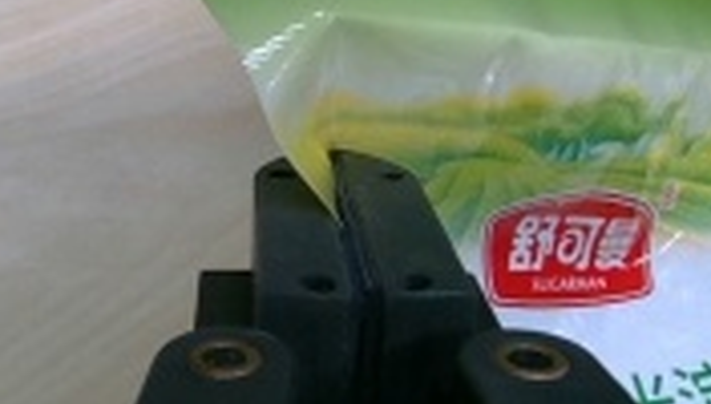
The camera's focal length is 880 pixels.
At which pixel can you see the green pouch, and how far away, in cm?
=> 599,208, 14 centimeters
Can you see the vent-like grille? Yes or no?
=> No
